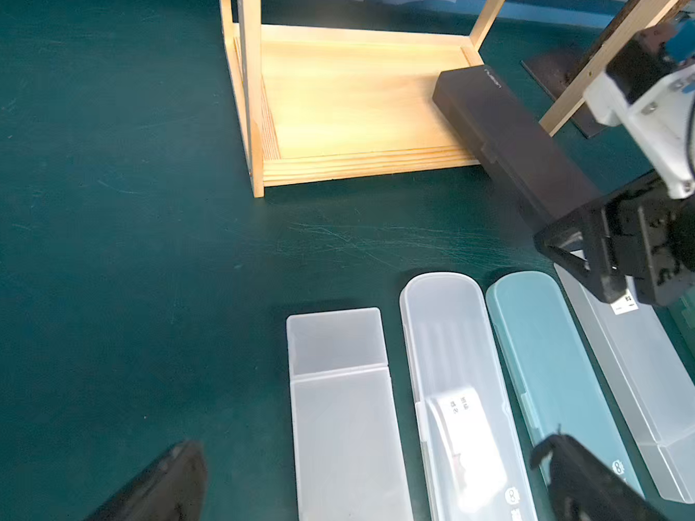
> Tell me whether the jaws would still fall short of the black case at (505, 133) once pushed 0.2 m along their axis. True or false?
true
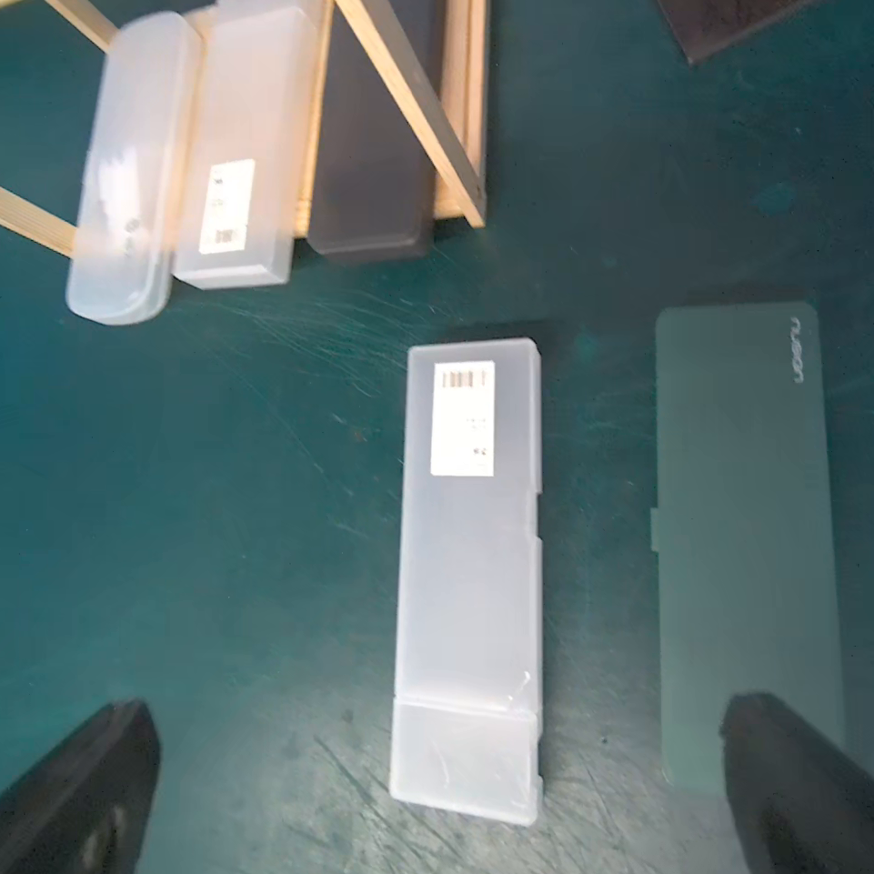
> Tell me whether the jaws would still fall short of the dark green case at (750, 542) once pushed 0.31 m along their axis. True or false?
false
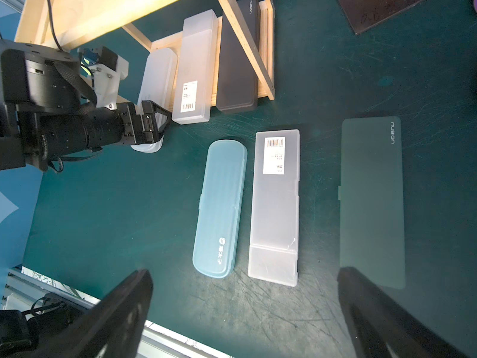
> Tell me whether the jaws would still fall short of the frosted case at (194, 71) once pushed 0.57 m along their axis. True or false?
false
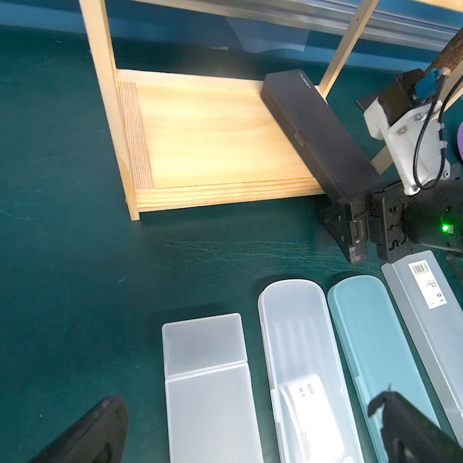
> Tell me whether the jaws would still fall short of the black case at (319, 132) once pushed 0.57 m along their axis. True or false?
false
